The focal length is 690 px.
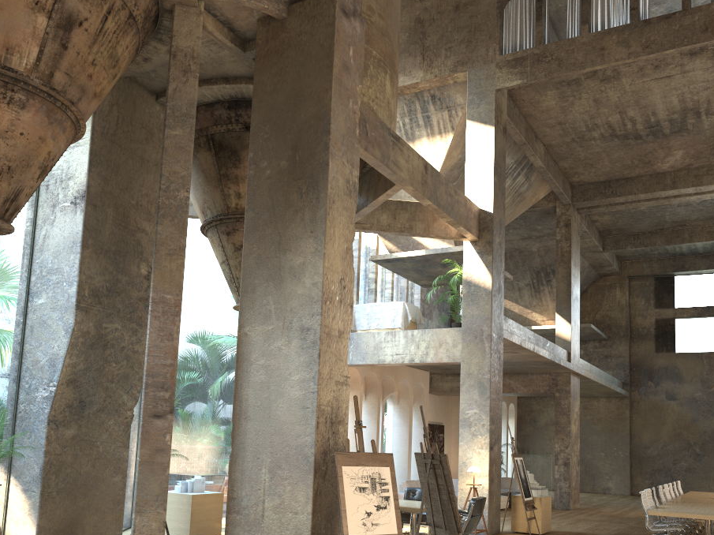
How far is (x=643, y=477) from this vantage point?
26292 mm

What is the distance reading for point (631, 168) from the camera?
19.4 m

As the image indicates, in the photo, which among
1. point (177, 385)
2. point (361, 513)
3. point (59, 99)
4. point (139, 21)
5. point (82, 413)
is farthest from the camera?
point (177, 385)

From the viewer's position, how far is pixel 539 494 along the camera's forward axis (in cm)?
4359

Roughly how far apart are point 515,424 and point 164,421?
23.1 meters

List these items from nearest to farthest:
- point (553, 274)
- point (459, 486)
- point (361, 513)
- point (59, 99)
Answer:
point (361, 513) → point (59, 99) → point (459, 486) → point (553, 274)

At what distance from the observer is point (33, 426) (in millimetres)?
8579

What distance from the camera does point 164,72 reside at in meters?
9.72

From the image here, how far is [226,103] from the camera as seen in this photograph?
33.4 feet

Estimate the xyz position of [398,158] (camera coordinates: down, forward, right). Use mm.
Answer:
(-1657, 10959, 643)

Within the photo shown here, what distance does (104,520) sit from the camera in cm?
899

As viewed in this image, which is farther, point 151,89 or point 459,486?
point 459,486

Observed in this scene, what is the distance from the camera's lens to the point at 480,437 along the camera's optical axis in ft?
42.2

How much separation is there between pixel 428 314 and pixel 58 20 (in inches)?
654

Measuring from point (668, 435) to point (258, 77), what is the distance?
2393cm

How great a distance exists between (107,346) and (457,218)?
672cm

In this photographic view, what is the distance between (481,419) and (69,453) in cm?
744

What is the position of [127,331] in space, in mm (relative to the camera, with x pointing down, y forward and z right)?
(868, 9313, -3095)

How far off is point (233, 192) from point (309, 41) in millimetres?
3099

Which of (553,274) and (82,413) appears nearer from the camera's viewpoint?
(82,413)

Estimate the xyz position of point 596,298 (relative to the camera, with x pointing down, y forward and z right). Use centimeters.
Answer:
(130, 2865, 986)

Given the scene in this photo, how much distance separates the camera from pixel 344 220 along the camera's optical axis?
7604mm
